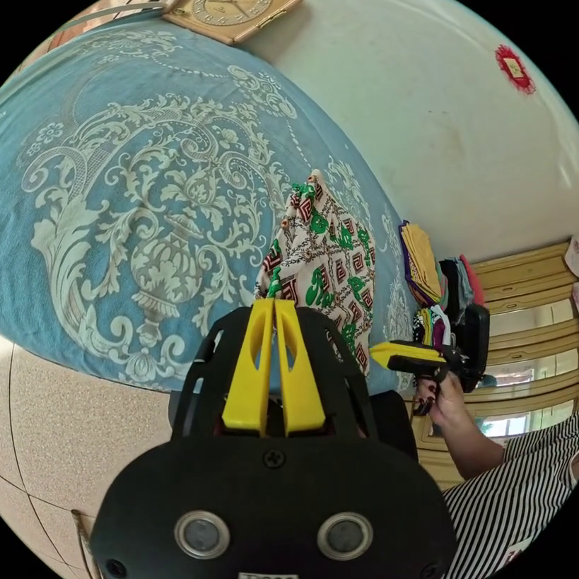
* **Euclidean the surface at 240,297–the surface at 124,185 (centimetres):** 23.1
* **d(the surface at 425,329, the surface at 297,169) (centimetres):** 113.8
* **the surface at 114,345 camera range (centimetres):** 15.3
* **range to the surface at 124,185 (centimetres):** 18.6
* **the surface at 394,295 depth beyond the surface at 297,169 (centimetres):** 39.5
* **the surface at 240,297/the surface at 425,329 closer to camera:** surface at 240,297
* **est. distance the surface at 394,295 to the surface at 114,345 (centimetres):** 101.7
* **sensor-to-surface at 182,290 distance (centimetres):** 22.3
